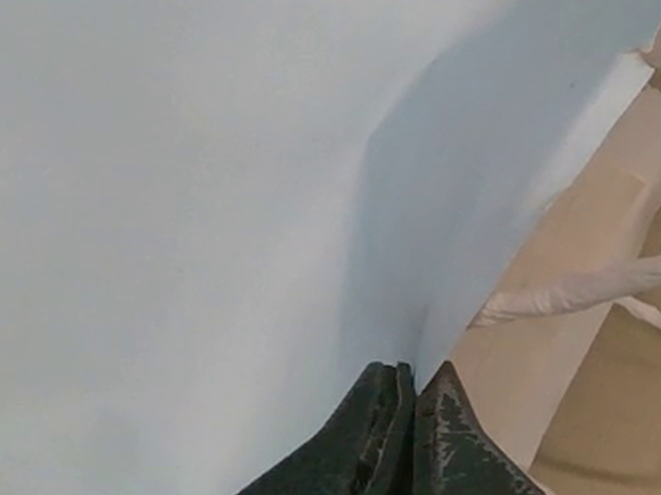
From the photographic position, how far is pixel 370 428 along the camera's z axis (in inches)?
4.28

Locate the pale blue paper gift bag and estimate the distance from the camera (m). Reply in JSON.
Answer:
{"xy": [102, 108], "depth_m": 0.224}

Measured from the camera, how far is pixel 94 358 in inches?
9.09

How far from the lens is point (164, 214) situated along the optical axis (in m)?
0.212

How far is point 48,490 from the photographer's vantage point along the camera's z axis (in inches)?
9.01

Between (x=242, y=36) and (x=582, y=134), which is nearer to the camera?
(x=582, y=134)

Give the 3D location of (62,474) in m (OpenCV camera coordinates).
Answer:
(-0.066, 0.057, 0.229)

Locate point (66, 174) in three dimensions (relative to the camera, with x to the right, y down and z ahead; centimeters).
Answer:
(-6.6, -1.9, 23.1)

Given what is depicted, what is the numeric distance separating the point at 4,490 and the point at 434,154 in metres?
0.144

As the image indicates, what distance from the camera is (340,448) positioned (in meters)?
0.101

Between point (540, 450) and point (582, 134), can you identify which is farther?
point (540, 450)

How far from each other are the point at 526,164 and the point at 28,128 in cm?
14.8

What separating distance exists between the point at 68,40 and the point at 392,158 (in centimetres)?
9.8

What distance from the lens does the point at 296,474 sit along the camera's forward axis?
94mm

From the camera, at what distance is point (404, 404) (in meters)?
0.119

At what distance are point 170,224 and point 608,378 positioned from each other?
204 mm

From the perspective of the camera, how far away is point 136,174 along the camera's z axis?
21.7cm

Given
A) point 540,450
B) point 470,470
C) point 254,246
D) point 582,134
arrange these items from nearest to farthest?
point 470,470, point 582,134, point 254,246, point 540,450
